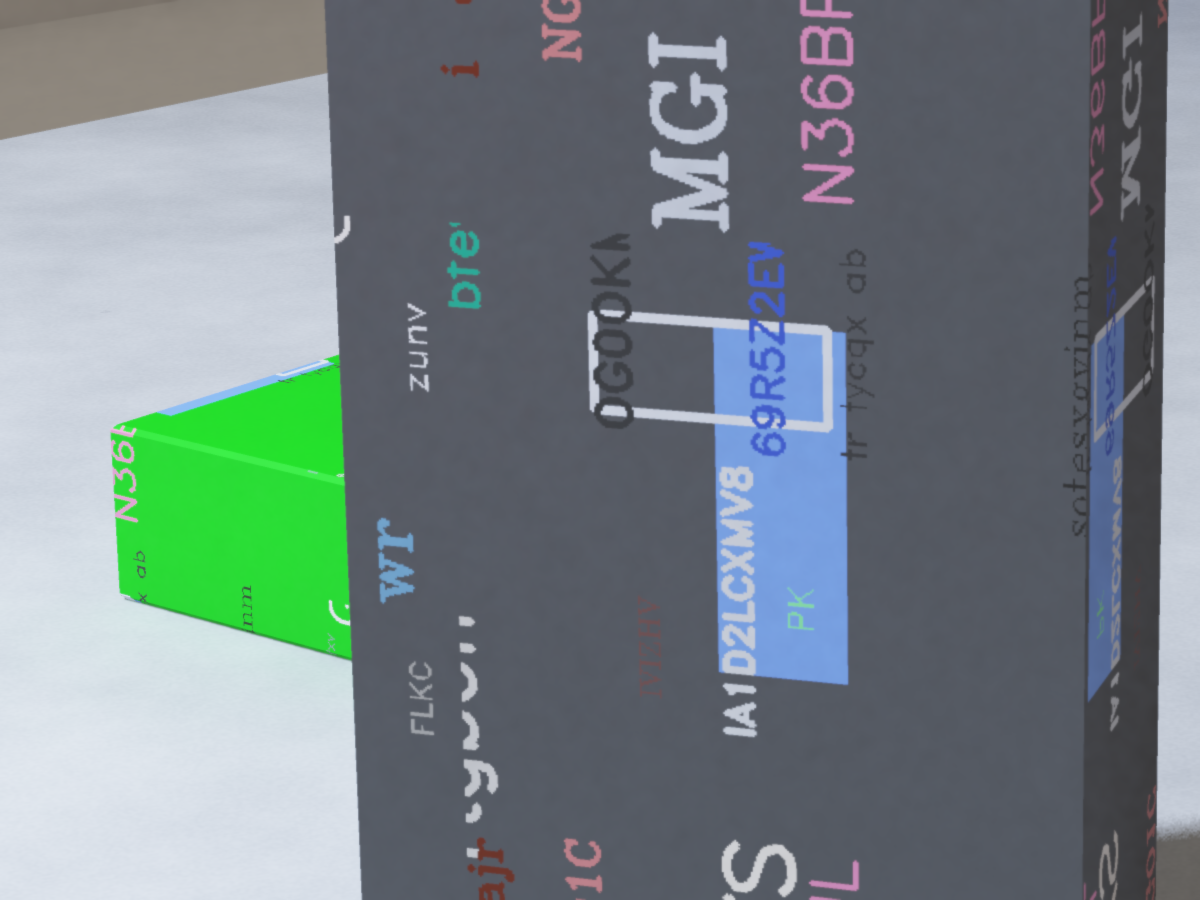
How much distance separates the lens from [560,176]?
19.22 inches

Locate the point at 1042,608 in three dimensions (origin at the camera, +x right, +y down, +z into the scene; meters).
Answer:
(0.048, 0.017, 0.483)

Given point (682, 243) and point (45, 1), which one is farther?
point (45, 1)

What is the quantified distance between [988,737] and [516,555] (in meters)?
0.058

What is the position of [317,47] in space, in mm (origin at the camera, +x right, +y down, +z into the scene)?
(-262, -374, 4115)

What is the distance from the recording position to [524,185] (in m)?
0.490

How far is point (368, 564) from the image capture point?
51.0 centimetres

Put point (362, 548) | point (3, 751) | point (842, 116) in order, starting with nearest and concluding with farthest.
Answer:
point (842, 116) < point (362, 548) < point (3, 751)

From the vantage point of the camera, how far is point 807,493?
0.489 meters

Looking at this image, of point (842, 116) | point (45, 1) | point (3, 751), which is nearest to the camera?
point (842, 116)

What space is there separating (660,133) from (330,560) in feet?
0.606

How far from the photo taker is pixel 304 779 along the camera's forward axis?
0.611m

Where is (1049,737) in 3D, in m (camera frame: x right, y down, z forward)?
(0.049, 0.032, 0.487)

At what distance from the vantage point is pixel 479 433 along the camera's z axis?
0.501 m

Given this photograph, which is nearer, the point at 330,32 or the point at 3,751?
the point at 330,32

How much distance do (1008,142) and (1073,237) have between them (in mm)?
12

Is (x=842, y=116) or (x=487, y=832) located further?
(x=487, y=832)

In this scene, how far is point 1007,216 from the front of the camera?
0.472 m

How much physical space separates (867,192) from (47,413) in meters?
0.338

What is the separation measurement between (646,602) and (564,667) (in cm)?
1.3

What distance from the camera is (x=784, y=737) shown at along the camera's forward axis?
49.8 centimetres

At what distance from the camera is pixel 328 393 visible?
69.3 cm
